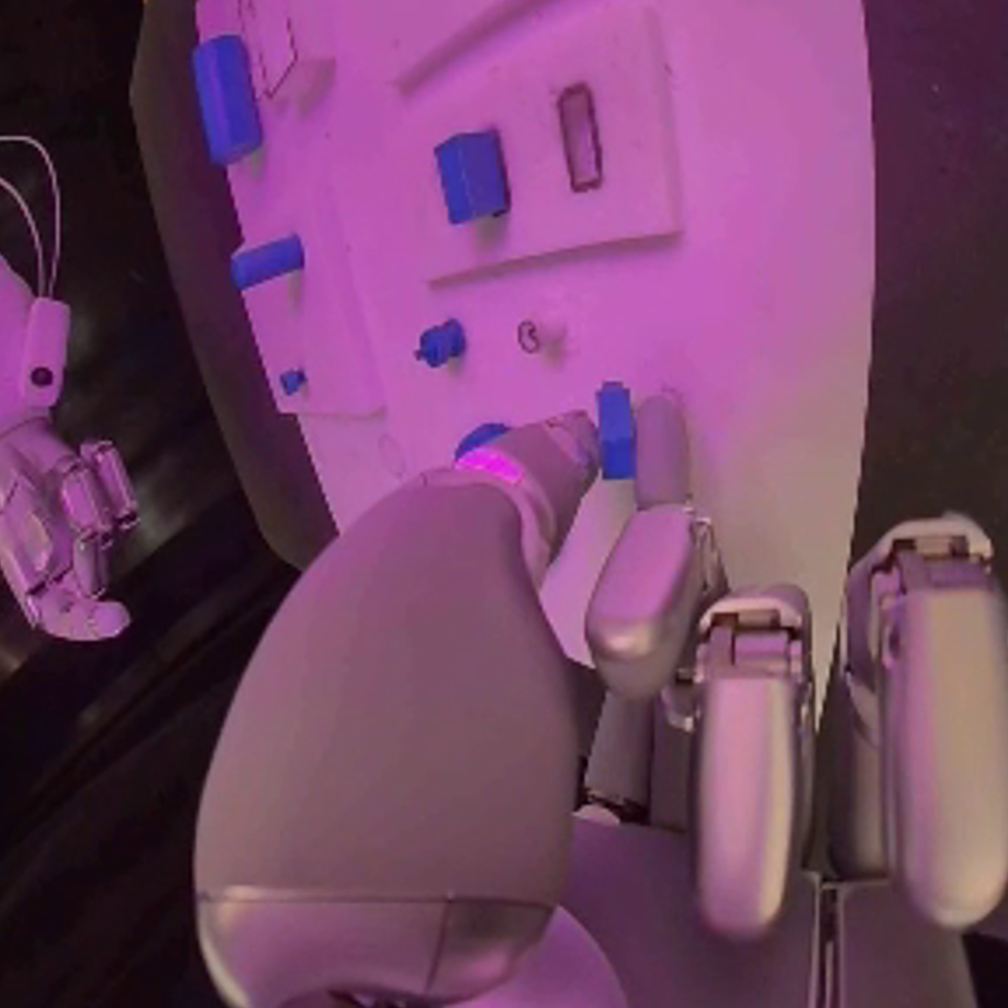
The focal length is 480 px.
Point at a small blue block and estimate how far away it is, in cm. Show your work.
Pixel: (470, 166)
Opposite edges: (464, 133), (481, 216)
Size in pixels = sqrt((481 - 464)^2 + (216 - 133)^2) = 85 px
Real size ≈ 2.2 cm
Distance = focal length * real size / size in pixels = 480 * 2.2 / 85 = 12.4 cm
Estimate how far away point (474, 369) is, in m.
0.20
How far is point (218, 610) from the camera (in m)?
0.96
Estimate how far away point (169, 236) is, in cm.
36.9
